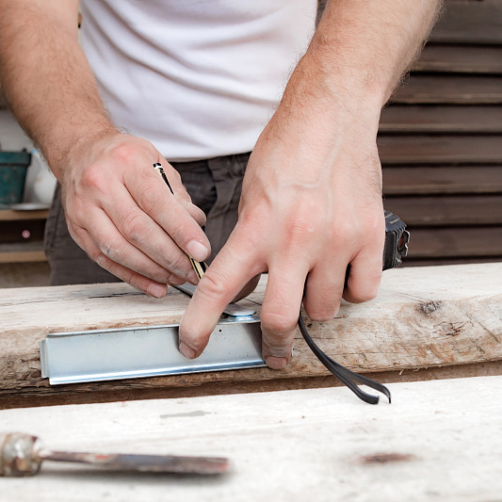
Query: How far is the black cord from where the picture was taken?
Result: Around 68.3 centimeters.
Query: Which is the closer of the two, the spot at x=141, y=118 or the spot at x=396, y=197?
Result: The spot at x=141, y=118.
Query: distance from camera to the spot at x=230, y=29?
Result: Around 105.6 centimeters.
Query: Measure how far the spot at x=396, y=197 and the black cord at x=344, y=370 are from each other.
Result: Around 112.8 centimeters.
